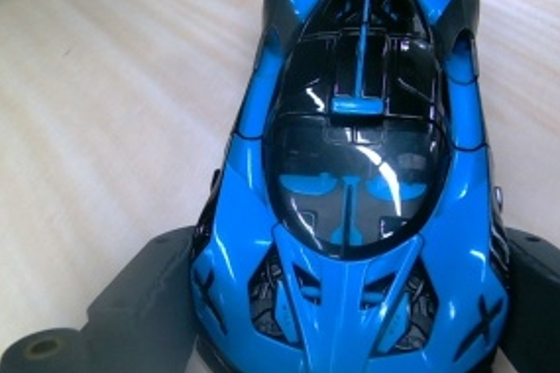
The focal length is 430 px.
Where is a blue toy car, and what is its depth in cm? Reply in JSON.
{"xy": [350, 264], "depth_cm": 7.5}
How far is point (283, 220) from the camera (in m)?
0.081
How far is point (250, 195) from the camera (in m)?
0.084
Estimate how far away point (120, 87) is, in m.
0.156
